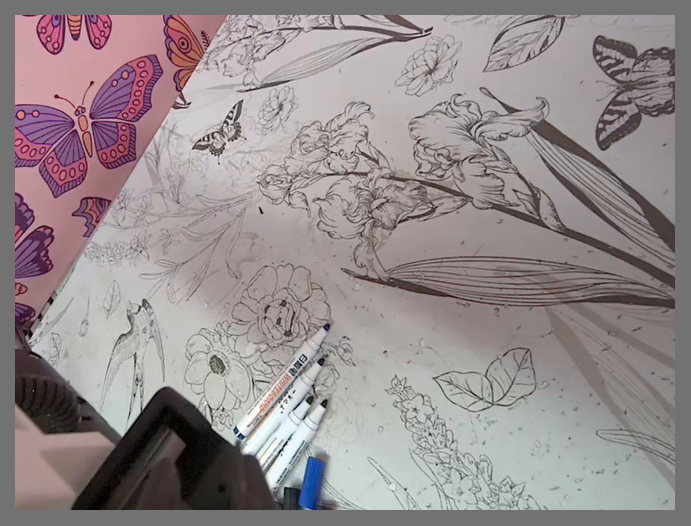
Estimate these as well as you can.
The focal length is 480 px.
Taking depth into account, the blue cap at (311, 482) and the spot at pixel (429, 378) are 119 mm apart.
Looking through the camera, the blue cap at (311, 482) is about 408 mm away.
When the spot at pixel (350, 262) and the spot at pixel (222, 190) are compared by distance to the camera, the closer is the spot at pixel (350, 262).
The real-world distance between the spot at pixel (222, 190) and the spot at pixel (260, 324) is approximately 174 mm.
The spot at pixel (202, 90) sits 660 mm from the camera.
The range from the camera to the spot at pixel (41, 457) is 87 mm.
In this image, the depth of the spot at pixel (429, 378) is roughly 412 mm.
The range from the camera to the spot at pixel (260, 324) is 489 mm.
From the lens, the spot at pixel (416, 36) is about 527 mm away.
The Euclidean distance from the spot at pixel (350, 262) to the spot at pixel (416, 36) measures 236 mm.
